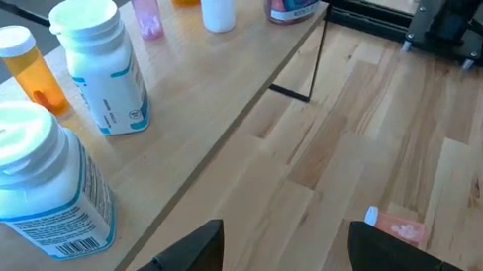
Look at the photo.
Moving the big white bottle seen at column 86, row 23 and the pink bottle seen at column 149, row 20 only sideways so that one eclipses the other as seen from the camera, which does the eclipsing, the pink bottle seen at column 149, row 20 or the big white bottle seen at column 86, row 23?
the big white bottle
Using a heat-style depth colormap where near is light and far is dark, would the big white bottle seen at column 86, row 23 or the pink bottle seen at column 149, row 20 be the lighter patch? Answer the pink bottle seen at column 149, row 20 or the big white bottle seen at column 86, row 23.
the big white bottle
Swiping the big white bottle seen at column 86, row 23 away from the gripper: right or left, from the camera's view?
left
